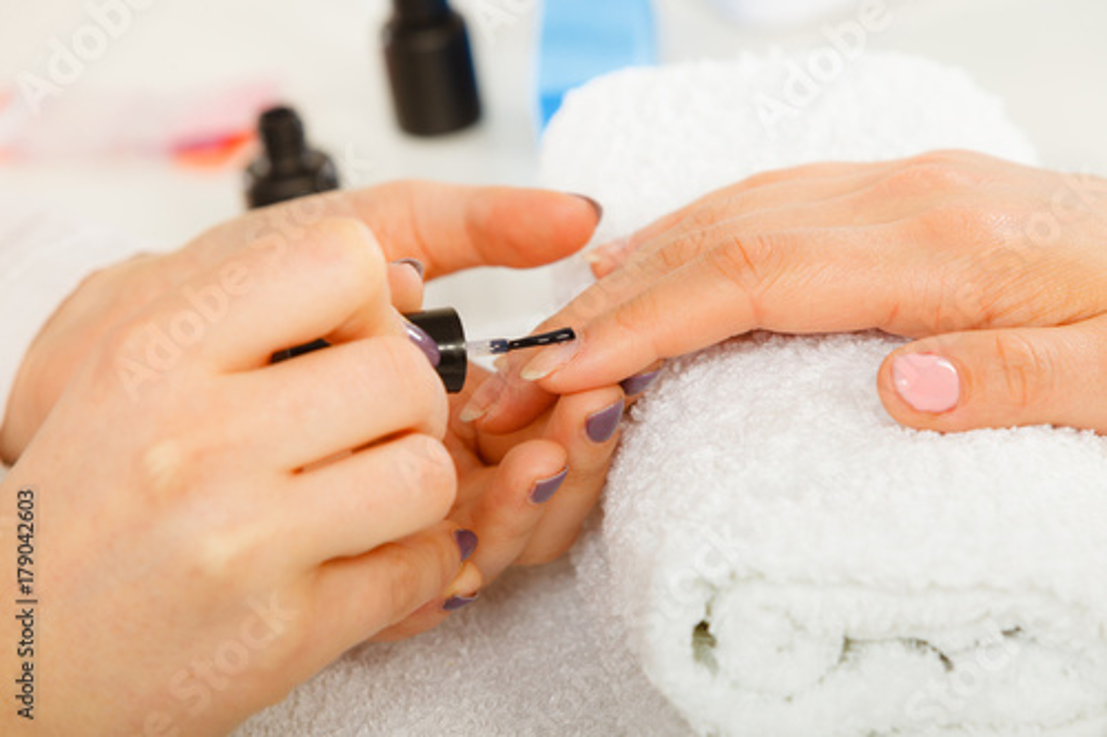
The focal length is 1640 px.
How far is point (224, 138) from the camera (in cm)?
52.3
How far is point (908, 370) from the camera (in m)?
0.262
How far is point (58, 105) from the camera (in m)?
0.540
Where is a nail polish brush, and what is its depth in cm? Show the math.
Position in the image: (452, 344)
Endpoints: (273, 357), (574, 339)
Span in pixels = √((574 − 273)² + (357 − 339)²) = 302 px
Real span ≈ 5.1 cm
Distance = focal length × real span ÷ span in pixels = 1640 × 5.1 ÷ 302 = 27.7 cm
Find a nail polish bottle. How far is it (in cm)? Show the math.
Position in the image: (286, 162)
Endpoints: (282, 107), (291, 198)
Span in pixels = √((291 − 282)² + (198 − 107)²) = 91 px
Real span ≈ 2.4 cm
Distance = focal length × real span ÷ span in pixels = 1640 × 2.4 ÷ 91 = 43.3 cm
